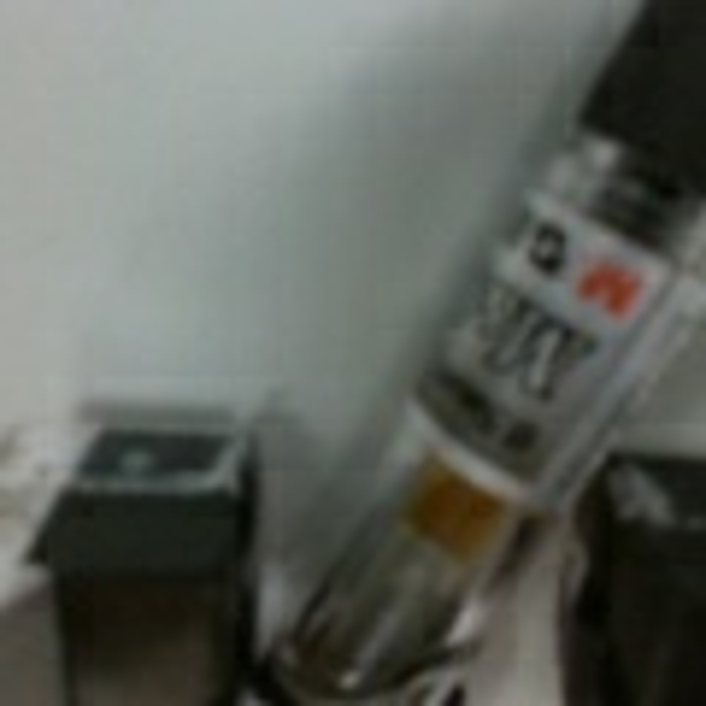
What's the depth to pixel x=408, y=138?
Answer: 6.7 cm
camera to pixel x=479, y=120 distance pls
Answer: 6.8 cm
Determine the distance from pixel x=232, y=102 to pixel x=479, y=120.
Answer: 1.8 cm
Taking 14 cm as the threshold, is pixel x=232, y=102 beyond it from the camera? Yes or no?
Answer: No
